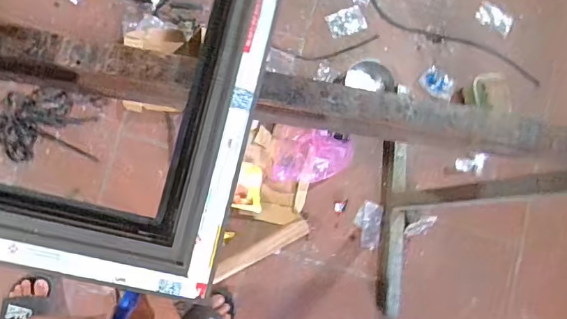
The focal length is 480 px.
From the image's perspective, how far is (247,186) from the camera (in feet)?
4.087

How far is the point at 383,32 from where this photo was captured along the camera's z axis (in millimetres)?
1408

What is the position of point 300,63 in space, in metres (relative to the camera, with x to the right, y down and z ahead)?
(0.047, -0.267, 1.350)

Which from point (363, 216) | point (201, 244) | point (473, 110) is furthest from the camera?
point (363, 216)

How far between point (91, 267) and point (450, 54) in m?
1.359

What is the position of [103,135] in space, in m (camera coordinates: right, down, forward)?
(-0.453, -0.059, 1.193)

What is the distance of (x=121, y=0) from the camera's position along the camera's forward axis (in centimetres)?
126.9

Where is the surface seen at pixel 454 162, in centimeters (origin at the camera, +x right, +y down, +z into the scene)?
(48.3, 1.1, 136.3)

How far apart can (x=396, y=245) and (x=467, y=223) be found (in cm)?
27.4

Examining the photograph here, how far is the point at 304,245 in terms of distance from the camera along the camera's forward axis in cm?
129.2

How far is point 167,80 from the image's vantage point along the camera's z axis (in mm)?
434

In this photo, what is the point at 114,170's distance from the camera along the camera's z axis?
1.186 m

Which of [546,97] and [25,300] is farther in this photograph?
[546,97]

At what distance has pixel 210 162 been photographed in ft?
1.249

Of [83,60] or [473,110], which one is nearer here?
[83,60]

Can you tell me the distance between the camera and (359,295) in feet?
4.315

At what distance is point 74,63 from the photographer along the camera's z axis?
1.369 feet

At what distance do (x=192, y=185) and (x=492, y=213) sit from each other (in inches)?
48.92

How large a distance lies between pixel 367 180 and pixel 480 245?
415 mm

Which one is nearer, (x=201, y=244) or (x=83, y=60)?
(x=201, y=244)

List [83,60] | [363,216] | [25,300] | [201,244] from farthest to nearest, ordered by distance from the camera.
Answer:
1. [363,216]
2. [25,300]
3. [83,60]
4. [201,244]

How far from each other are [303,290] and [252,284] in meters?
0.144

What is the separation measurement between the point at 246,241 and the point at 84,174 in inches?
17.39
